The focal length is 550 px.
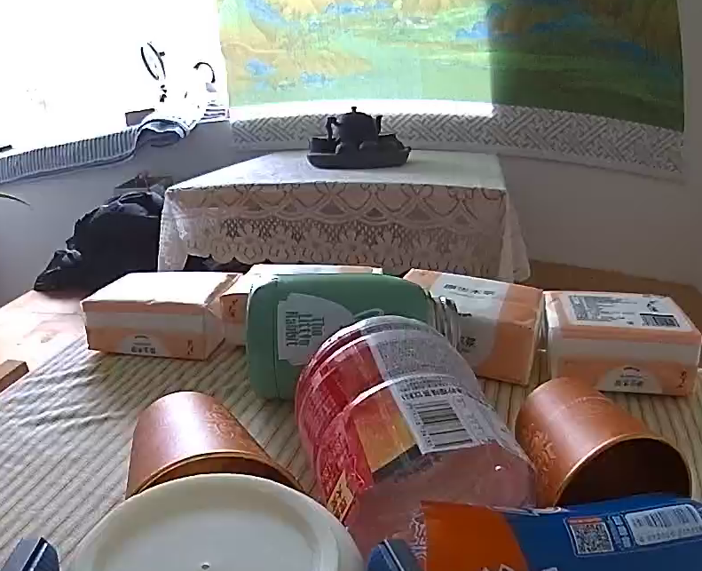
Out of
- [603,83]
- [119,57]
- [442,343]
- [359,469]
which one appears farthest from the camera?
[119,57]

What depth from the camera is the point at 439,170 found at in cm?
116.4

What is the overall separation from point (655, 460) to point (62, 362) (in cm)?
40.8

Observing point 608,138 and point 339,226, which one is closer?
point 339,226

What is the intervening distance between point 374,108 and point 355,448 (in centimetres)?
158.0

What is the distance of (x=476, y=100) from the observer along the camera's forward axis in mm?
1573

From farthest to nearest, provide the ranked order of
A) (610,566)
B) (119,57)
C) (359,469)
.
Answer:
(119,57), (359,469), (610,566)

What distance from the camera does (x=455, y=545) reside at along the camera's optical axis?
0.475ft

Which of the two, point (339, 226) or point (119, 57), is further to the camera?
point (119, 57)

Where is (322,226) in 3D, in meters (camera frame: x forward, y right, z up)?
(1.090, -0.053, 0.116)

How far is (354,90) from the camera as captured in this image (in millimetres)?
1637

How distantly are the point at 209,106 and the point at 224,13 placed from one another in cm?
33.5

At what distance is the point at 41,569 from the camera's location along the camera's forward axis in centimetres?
8.4

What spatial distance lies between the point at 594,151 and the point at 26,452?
1.663 meters

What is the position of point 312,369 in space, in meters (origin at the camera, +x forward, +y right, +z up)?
(0.243, -0.017, -0.038)

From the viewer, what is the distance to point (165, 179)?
5.910 ft

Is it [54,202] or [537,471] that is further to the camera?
[54,202]

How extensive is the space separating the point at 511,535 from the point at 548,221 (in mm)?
1632

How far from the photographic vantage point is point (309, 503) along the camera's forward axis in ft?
0.371

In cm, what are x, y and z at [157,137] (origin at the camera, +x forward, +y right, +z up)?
(176.2, -63.0, 53.0)

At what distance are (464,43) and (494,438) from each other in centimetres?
157.6

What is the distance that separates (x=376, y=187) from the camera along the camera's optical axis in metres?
1.040

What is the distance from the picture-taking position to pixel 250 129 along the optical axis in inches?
67.69
